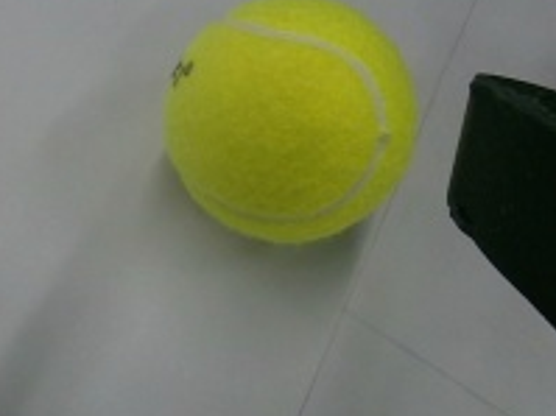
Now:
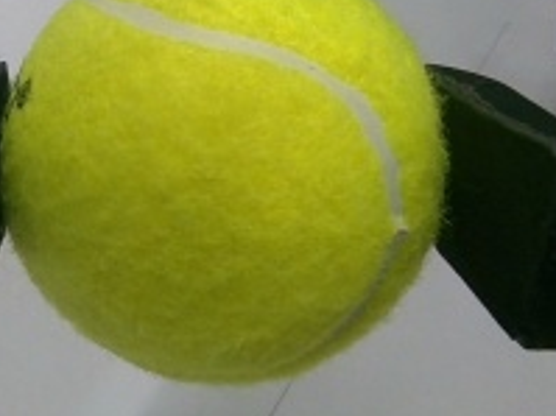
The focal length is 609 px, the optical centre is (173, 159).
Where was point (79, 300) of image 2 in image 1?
moved
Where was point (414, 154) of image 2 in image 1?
moved
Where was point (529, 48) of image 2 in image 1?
[517, 8]
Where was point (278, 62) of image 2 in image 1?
moved
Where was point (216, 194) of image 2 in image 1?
moved
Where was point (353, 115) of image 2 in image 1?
moved
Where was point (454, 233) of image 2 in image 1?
on the gripper
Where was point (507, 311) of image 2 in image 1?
on the gripper
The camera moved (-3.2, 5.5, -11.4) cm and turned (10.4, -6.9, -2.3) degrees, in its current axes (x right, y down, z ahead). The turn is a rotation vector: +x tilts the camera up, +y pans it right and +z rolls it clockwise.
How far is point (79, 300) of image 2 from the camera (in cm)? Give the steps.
Same point in image 1: it moved, so can't triangulate
Depth ≈ 7.0 cm
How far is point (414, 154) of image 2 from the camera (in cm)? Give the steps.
Same point in image 1: it moved, so can't triangulate
Depth ≈ 6.6 cm
